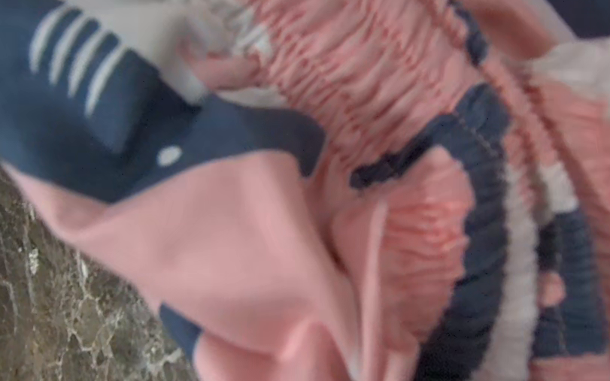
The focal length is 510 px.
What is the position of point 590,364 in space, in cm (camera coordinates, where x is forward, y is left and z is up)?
(7.9, -4.5, -2.5)

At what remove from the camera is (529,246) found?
0.260 ft

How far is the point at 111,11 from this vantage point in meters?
0.066

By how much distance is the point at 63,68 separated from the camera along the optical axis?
2.50 inches

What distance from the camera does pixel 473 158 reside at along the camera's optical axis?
0.258 ft

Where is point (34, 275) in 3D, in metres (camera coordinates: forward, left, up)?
(0.200, 0.102, -0.029)

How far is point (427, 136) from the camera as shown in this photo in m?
0.080

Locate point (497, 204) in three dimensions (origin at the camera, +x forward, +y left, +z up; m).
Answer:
(0.078, -0.030, -0.002)

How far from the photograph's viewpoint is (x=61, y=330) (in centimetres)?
19.0

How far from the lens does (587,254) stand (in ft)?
0.261

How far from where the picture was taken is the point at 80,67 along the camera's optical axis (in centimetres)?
6.4

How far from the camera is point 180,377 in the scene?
6.38 inches

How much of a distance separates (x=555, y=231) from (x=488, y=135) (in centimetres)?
1.8
